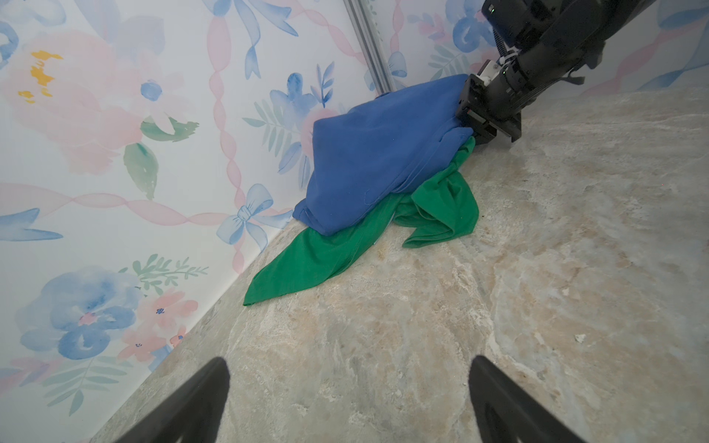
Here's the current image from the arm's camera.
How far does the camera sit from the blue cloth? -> 15.3 inches
